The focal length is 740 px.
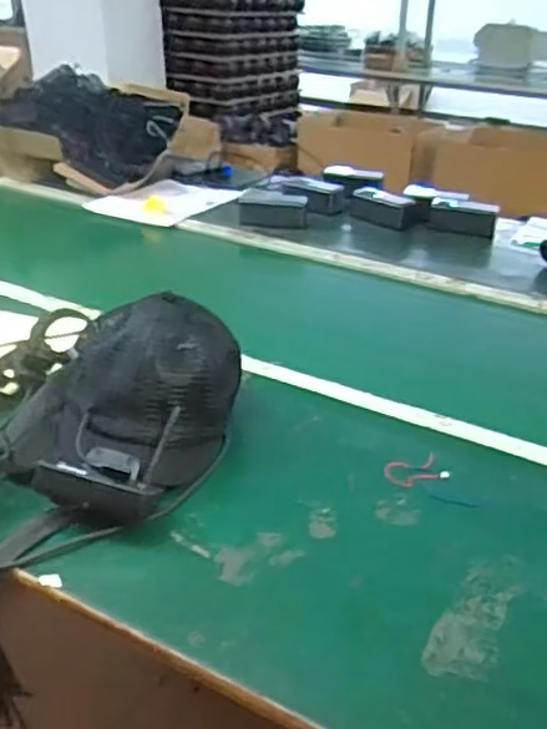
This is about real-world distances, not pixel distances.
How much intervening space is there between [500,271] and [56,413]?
0.969m

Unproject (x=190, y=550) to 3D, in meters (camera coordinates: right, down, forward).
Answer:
(-0.073, 0.161, 0.637)

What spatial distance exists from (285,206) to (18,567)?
3.405 ft

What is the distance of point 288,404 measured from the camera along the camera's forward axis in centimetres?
87.5

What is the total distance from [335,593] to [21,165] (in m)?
1.412

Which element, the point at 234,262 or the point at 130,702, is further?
the point at 234,262

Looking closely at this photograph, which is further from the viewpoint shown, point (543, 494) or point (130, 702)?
point (130, 702)

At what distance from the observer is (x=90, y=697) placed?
1333mm

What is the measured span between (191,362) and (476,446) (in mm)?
325

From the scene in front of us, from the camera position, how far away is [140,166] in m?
1.734

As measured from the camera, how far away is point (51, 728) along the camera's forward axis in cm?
131.6

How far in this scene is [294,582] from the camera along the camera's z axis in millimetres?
603

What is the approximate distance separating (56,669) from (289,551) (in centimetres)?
92.9

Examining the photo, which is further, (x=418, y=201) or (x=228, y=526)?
(x=418, y=201)

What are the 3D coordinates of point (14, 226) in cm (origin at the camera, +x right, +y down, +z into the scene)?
(-62.9, -33.3, 188.8)

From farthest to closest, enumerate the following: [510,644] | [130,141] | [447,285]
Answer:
[130,141] > [447,285] > [510,644]

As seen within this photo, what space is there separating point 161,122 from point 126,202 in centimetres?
38.1

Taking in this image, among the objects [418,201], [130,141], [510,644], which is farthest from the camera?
[130,141]

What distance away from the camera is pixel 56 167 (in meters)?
1.662

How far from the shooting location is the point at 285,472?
737 millimetres

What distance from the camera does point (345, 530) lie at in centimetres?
65.5

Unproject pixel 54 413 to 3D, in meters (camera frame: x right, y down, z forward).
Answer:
(-0.217, 0.049, 0.748)

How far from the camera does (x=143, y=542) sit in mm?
643
